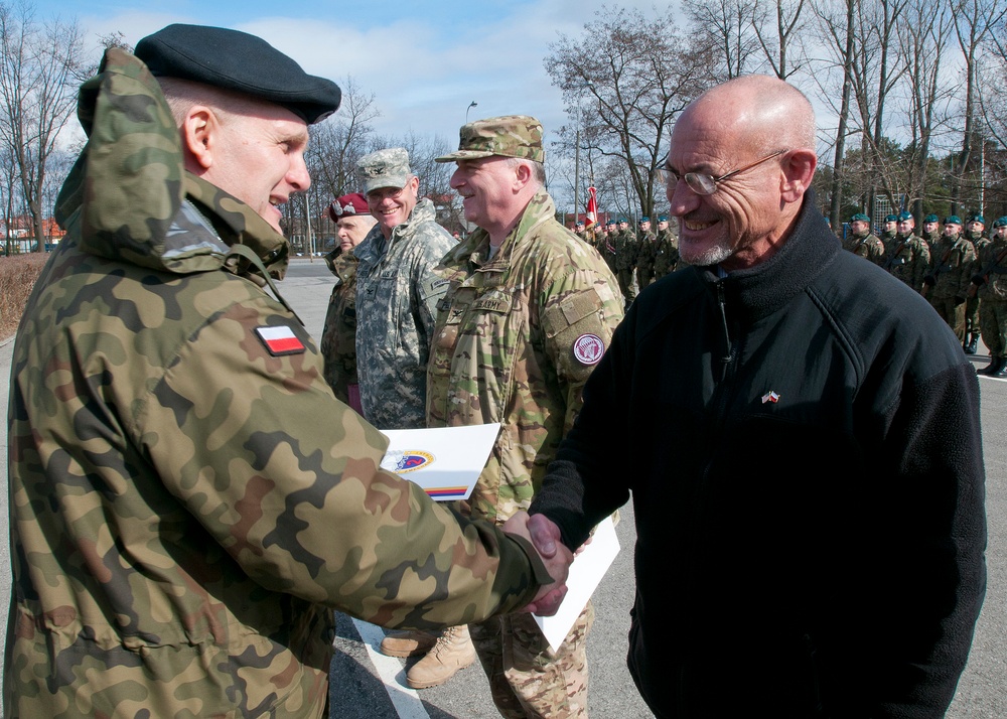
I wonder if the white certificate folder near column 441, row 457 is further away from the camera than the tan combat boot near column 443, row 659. No.
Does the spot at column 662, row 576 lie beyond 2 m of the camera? No.
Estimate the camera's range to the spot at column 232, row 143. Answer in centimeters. Close to 137.9 cm.
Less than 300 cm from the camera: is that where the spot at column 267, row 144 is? Yes.
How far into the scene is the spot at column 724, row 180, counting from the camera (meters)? The camera is 1.554 m from the spot at column 724, row 180.
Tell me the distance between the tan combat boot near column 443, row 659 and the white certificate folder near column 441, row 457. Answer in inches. I'd say 38.4 in.
